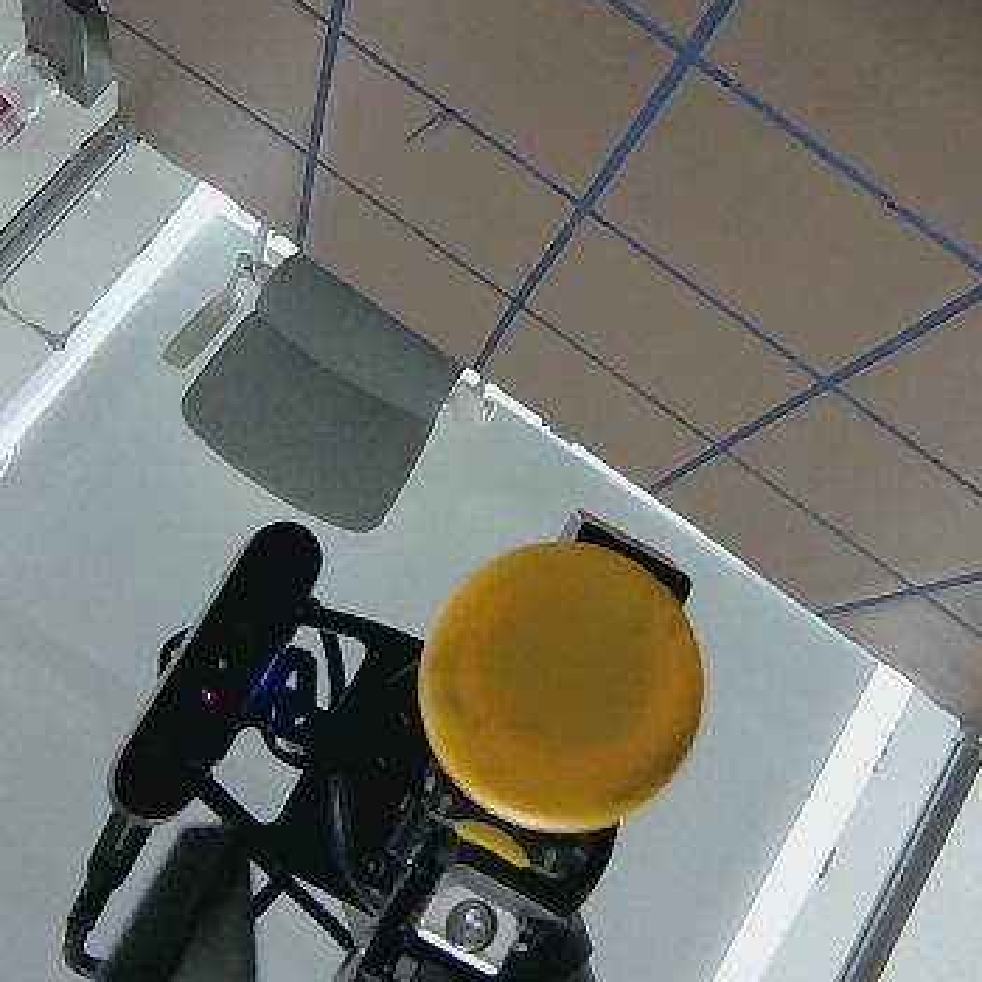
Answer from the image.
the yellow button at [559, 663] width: 4.1 cm.
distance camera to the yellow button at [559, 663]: 18.4 cm.
